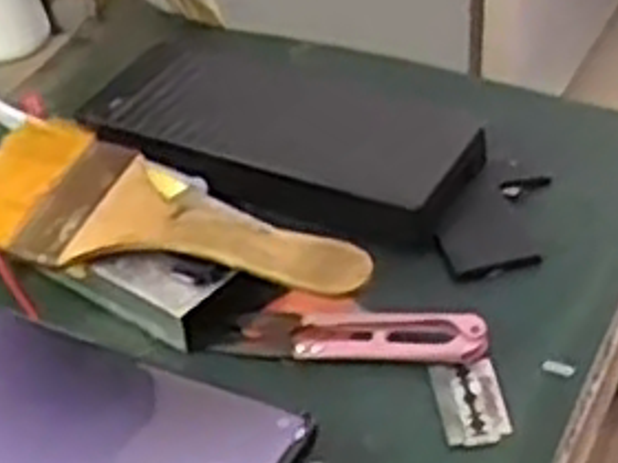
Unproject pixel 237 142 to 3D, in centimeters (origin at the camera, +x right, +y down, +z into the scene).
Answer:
(-3.0, -3.7, 52.8)

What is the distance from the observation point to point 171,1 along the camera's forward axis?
2.107 ft

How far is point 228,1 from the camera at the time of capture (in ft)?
5.04

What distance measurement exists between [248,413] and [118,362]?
0.05 m

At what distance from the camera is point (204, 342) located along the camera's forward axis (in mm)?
464

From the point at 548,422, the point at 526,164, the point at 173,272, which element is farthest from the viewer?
the point at 526,164

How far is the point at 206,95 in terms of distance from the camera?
21.97 inches

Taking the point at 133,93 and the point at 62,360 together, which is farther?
the point at 133,93

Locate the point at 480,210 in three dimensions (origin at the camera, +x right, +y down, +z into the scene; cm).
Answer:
(7.0, -0.9, 50.9)

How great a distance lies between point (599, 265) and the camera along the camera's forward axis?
0.48 meters

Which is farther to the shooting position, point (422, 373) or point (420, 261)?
point (420, 261)

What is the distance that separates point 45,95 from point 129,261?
15.7cm

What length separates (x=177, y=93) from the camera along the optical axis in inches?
22.01

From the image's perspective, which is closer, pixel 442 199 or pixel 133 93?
pixel 442 199

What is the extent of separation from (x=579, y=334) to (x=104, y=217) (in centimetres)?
18.4

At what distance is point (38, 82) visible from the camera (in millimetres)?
602

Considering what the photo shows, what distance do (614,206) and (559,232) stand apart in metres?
0.03

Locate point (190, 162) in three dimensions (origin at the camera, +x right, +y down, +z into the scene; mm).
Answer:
(-49, -29, 533)

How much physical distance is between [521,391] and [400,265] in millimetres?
80

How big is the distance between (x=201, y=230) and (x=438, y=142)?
0.11 meters

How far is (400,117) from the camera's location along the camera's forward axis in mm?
538

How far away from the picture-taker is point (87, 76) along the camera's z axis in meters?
0.61

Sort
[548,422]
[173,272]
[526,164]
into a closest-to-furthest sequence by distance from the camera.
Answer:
[548,422], [173,272], [526,164]
